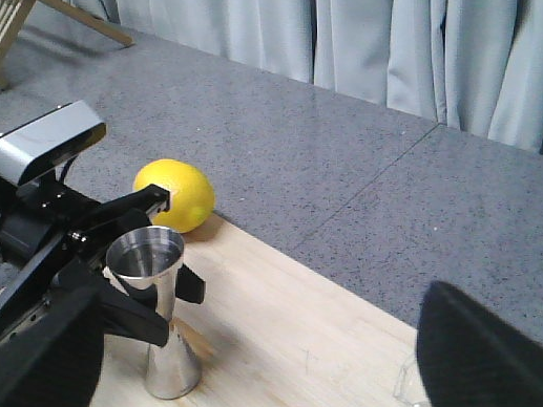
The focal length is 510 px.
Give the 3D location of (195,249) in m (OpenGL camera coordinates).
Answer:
(-0.069, -0.042, -0.473)

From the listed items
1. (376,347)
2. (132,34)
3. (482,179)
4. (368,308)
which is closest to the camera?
(376,347)

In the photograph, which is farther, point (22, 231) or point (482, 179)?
point (482, 179)

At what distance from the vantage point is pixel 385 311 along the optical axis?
0.431 metres

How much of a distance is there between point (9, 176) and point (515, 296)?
390 mm

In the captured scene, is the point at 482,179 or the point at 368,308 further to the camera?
the point at 482,179

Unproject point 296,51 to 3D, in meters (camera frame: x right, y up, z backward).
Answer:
(0.038, 0.229, -0.767)

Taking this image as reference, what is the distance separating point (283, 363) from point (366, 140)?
0.348 meters

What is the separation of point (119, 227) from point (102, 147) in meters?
0.349

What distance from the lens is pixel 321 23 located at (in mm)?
708

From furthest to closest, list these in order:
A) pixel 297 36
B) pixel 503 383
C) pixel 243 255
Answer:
pixel 297 36 > pixel 243 255 > pixel 503 383

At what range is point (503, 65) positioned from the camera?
0.585 metres

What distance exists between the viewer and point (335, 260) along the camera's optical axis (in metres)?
0.479

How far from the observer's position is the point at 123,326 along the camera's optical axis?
314 millimetres

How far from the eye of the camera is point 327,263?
47.7cm

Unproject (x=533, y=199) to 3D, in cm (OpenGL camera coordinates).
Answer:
(26.7, 0.4, -53.2)

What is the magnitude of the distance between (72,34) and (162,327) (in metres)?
0.882

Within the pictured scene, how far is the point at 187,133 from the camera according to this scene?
2.233 feet

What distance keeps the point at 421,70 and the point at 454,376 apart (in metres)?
0.586

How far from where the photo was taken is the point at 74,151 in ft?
1.057

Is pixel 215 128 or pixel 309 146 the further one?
pixel 215 128

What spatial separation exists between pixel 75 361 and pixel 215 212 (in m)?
0.442

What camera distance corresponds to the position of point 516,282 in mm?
448
